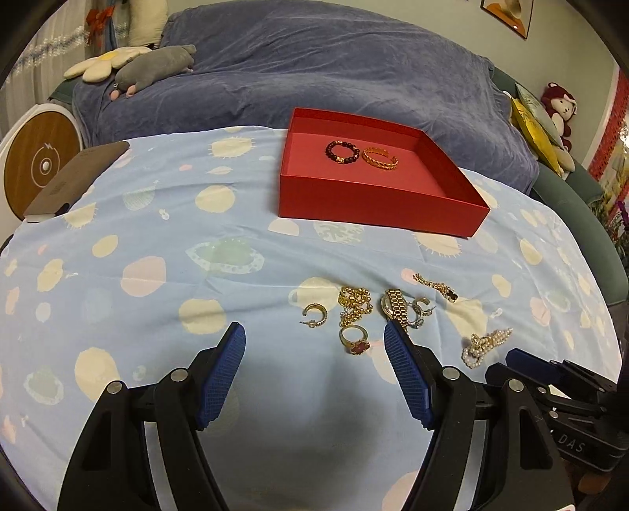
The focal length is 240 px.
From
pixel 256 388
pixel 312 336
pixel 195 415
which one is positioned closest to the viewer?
pixel 195 415

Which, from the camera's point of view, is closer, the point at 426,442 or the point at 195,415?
the point at 195,415

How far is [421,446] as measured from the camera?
0.397ft

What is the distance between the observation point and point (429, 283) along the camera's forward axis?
0.214 m

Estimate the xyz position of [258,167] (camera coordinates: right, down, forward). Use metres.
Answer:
(-0.076, -0.127, 0.295)

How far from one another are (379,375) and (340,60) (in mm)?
1238

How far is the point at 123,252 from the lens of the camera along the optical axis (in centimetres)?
18.4

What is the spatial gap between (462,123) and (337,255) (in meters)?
1.000

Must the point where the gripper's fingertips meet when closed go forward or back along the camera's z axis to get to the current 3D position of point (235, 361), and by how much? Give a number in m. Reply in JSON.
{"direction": "back", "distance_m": 0.031}

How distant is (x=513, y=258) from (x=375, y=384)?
0.937 feet

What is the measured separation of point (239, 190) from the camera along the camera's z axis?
0.853 feet

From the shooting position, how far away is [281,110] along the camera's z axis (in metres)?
0.693

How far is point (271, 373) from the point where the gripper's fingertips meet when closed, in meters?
0.049

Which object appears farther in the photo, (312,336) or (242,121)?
(242,121)

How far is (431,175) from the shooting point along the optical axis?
0.356 m

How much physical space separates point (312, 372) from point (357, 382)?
0.032 meters

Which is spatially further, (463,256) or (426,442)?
(463,256)

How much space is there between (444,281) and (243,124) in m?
0.798

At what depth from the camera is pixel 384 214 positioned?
23.8 cm

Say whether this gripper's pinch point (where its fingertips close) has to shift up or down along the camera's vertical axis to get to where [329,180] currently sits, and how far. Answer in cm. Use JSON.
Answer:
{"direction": "up", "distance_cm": 10.9}

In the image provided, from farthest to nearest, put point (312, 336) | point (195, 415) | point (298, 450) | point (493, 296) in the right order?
1. point (493, 296)
2. point (312, 336)
3. point (298, 450)
4. point (195, 415)

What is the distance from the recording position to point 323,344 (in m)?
0.165

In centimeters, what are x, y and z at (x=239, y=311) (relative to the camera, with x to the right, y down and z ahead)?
(-5.6, 3.5, 16.9)

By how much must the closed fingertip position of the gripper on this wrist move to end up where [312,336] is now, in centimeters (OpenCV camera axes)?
(-0.2, 1.7, 3.7)

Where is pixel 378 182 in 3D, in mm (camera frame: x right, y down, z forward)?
(85, -111, 313)

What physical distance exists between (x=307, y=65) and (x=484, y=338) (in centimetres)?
120.0

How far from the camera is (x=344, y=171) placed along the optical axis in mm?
317
